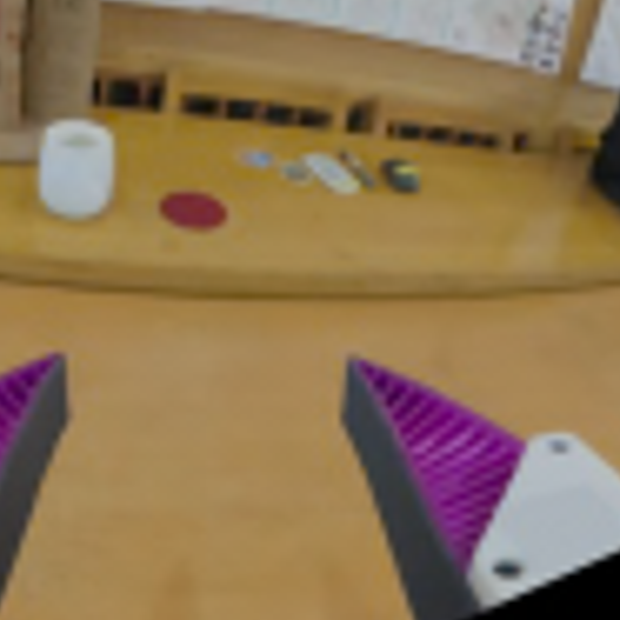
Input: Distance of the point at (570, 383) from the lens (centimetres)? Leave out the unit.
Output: 75.1
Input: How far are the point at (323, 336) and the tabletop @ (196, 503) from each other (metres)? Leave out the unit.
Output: 0.281
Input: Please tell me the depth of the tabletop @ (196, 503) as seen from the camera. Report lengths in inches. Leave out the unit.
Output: 19.3
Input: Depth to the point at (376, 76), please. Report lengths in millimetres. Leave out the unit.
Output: 1098
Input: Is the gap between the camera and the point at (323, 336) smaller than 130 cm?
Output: Yes.
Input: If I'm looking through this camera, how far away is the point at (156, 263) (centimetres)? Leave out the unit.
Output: 65.4
